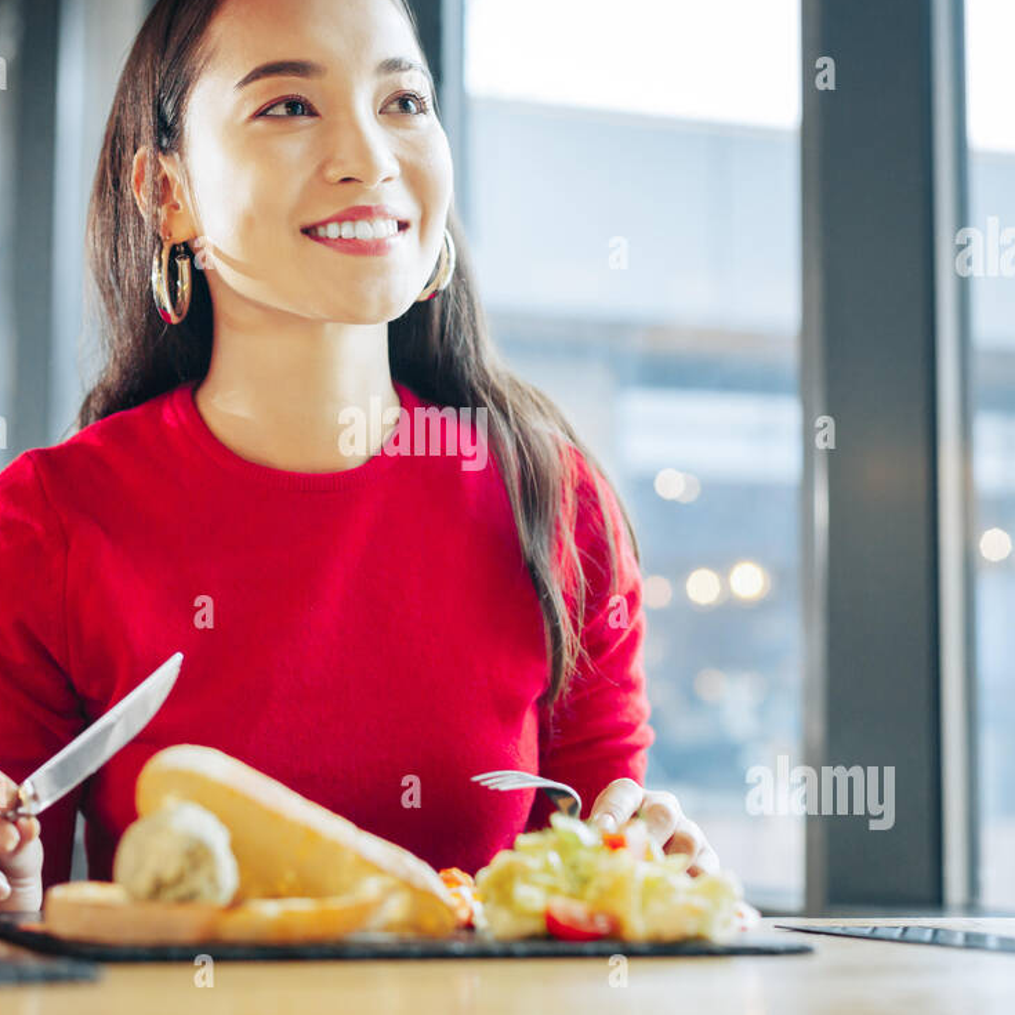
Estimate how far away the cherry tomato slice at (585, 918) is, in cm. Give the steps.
Edge pixels: (544, 918), (618, 929)
Actual size: about 3.7 cm
Size in pixels = sqrt((618 - 544)^2 + (929 - 918)^2) = 75 px
Focal length: about 1840 px
Distance from the camera = focal length * actual size / size in pixels = 1840 * 3.7 / 75 = 90.8 cm
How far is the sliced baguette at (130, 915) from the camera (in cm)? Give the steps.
Edge pixels: (43, 904), (219, 920)
Actual size: about 8.3 cm
Size in pixels = sqrt((219 - 43)^2 + (920 - 904)^2) = 177 px
Distance from the camera = focal length * actual size / size in pixels = 1840 * 8.3 / 177 = 86.3 cm
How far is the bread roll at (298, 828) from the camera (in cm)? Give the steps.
Edge pixels: (147, 761), (457, 928)
Actual size: about 17.8 cm
Size in pixels = sqrt((457 - 147)^2 + (928 - 761)^2) = 352 px
Distance from the camera = focal length * actual size / size in pixels = 1840 * 17.8 / 352 = 93.0 cm
